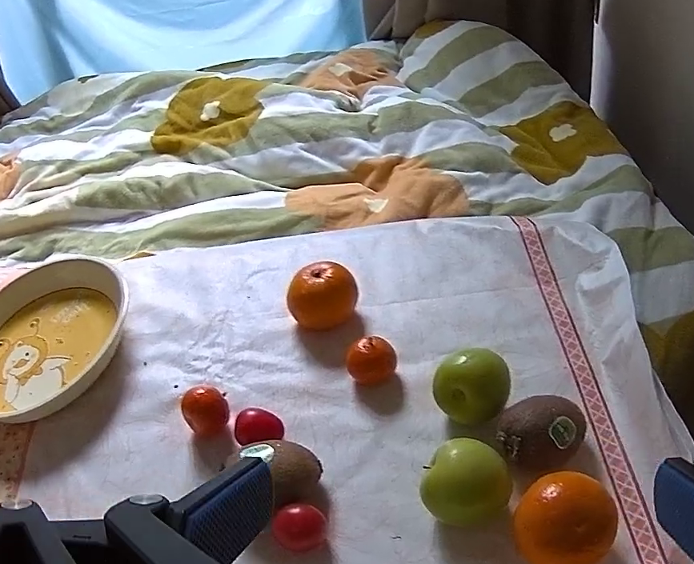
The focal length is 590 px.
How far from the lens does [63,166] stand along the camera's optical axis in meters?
1.157

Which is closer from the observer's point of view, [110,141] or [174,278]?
[174,278]

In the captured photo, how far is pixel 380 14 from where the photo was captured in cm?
143.4

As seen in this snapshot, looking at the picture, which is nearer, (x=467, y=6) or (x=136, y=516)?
(x=136, y=516)

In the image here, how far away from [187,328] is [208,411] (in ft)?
0.414

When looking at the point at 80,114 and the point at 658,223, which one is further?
the point at 80,114

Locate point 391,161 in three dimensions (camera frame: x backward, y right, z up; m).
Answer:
(-1.009, 0.072, 0.207)

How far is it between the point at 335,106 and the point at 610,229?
0.581m

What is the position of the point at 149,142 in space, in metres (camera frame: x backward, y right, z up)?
(-1.169, -0.415, 0.287)

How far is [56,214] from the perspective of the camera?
1030 millimetres

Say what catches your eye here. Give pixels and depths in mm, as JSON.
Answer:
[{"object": "cream bowl", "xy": [118, 302], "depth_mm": 530}, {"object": "white cloth", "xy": [226, 326], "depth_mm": 515}, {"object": "striped flower quilt", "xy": [170, 150], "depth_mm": 1142}]

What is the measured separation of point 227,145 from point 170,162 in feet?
0.394

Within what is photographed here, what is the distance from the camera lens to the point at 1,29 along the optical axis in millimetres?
1496

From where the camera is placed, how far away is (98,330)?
52.2cm

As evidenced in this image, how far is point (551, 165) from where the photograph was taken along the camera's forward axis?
95.8cm

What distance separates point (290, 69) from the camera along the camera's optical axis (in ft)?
4.579

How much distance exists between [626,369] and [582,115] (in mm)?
777

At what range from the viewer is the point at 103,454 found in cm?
42.8
